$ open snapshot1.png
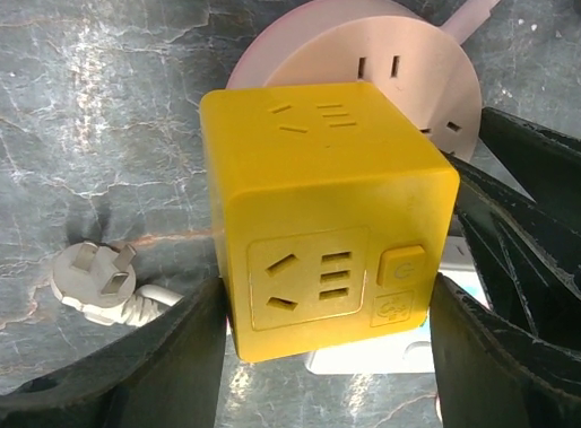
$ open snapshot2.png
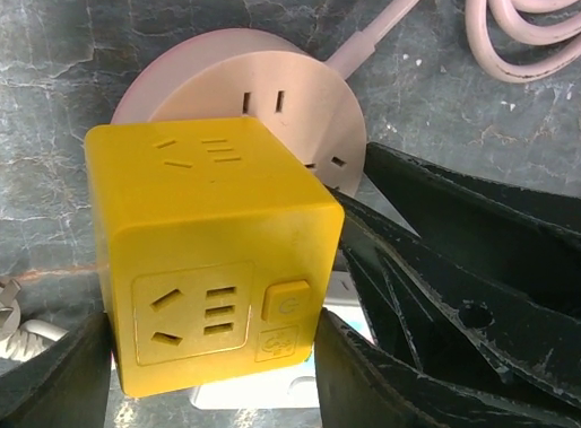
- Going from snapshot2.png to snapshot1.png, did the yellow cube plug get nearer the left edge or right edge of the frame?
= right edge
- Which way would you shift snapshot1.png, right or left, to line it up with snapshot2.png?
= left
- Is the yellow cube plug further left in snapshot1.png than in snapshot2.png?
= no
